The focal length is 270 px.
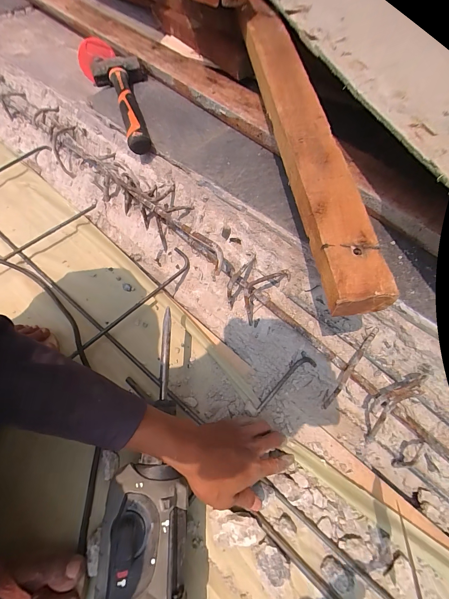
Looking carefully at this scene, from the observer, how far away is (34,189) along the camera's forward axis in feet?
2.103

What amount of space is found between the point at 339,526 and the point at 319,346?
0.217 meters

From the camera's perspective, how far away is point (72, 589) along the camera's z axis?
30.3cm

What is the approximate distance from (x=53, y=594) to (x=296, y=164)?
1.746 ft

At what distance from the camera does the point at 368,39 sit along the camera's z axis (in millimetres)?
388

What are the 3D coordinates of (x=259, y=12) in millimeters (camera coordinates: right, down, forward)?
(56, -453, 419)

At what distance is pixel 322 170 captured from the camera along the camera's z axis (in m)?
0.287

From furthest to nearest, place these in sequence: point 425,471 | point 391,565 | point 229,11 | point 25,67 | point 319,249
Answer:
point 25,67
point 229,11
point 425,471
point 391,565
point 319,249

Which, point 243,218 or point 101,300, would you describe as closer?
point 243,218

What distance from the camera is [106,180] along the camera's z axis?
1.732 ft

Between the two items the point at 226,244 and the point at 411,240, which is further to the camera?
the point at 226,244

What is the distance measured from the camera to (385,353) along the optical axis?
369 millimetres

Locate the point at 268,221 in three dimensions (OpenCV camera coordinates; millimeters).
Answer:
(65, -116, 401)

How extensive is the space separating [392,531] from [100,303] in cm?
53.5

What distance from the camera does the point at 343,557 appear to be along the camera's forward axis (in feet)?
1.063

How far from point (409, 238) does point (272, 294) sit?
20.3 centimetres

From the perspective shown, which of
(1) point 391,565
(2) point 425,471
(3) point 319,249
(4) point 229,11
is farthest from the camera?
(4) point 229,11

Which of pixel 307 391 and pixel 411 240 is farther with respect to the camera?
pixel 307 391

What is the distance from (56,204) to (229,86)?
43.3cm

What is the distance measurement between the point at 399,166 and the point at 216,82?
0.368m

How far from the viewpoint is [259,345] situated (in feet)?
1.439

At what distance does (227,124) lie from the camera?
0.503 metres

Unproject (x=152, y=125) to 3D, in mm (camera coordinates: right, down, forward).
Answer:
(-135, -328, 507)
